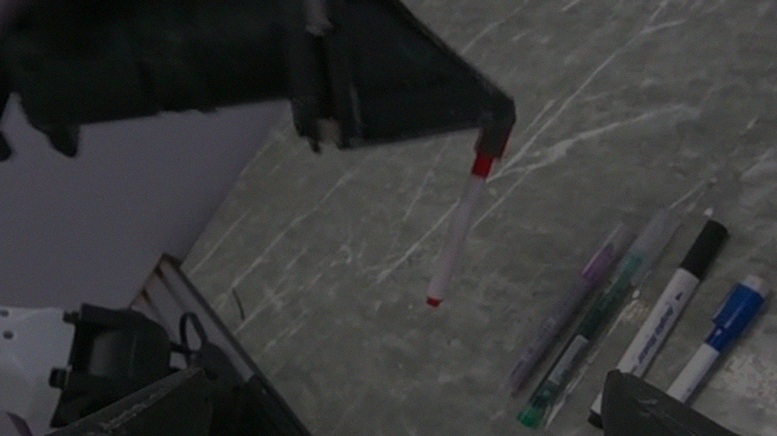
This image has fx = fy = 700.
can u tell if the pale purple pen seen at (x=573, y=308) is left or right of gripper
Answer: I'm going with right.
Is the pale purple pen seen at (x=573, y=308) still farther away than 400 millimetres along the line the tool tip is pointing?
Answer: No
